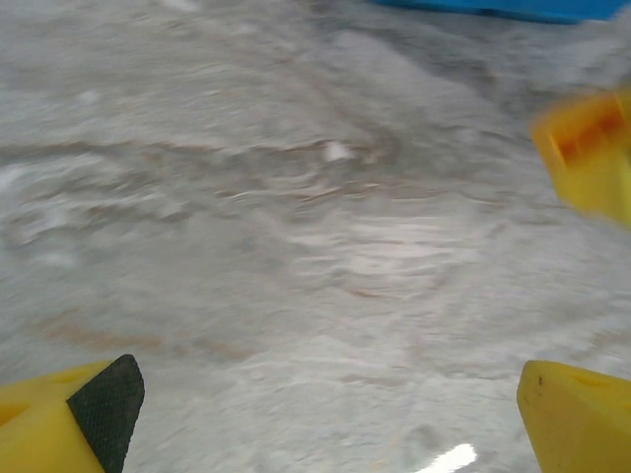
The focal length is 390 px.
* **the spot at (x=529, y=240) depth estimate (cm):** 32.9
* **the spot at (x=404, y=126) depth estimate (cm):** 33.3
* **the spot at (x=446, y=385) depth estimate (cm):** 26.4
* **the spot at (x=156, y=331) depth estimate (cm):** 22.5
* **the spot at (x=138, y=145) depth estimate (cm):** 26.1
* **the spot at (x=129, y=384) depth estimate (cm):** 9.0
